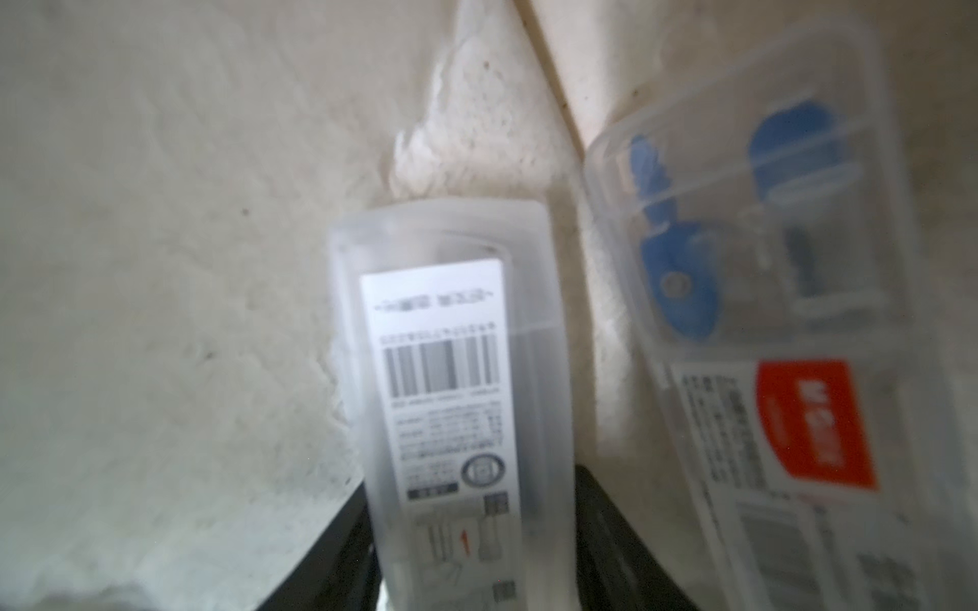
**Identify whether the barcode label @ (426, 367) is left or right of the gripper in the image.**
left

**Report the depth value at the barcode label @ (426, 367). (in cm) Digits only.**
7.2

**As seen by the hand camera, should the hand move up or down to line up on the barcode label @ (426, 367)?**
up

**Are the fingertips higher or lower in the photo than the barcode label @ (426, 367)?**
lower

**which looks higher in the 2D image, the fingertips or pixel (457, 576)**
the fingertips

